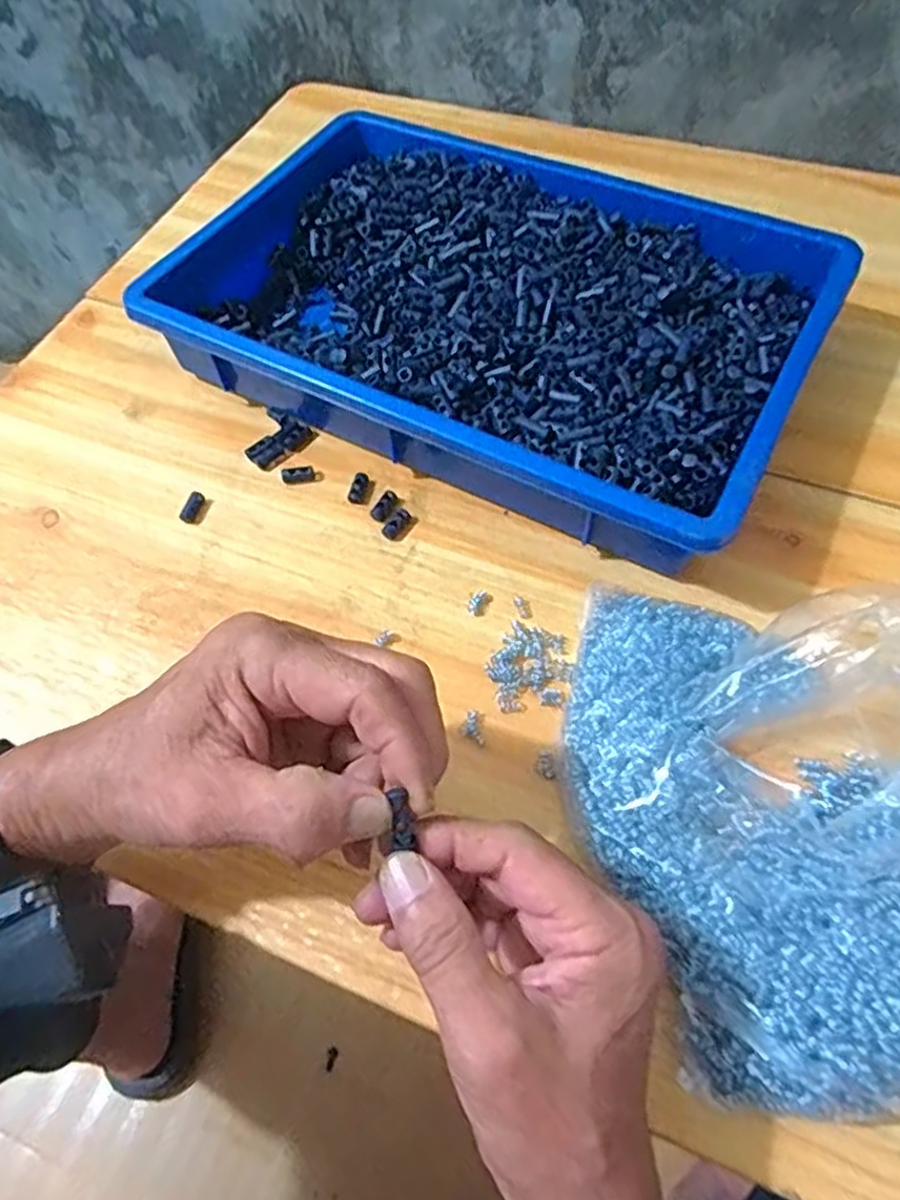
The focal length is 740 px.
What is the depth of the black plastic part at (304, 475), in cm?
43.3
